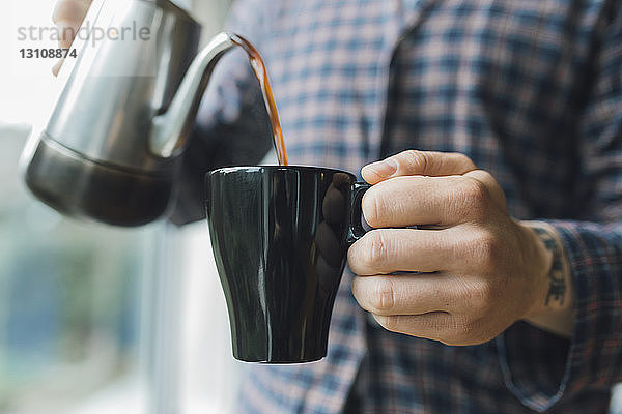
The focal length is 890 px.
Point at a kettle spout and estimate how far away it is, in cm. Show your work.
Location: (187, 99)
Edges: (156, 154), (225, 32)
Apparent size = sqrt((225 - 156)^2 + (154 - 32)^2) = 140 px
Physical size ≈ 9.1 cm
Distance from the camera = focal length * physical size / apparent size = 890 * 9.1 / 140 = 57.9 cm
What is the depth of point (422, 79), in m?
0.75
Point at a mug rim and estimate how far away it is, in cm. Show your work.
Location: (276, 169)
Edges: (207, 172), (356, 176)
Apparent size = sqrt((356 - 207)^2 + (176 - 172)^2) = 149 px
Physical size ≈ 8.1 cm
Distance from the camera = focal length * physical size / apparent size = 890 * 8.1 / 149 = 48.4 cm
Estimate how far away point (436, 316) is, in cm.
52.7
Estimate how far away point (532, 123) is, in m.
0.77
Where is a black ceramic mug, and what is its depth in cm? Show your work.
Location: (282, 255)
Edges: (276, 362), (286, 168)
Apparent size = sqrt((286 - 276)^2 + (362 - 168)^2) = 194 px
Physical size ≈ 10.9 cm
Distance from the camera = focal length * physical size / apparent size = 890 * 10.9 / 194 = 50.0 cm
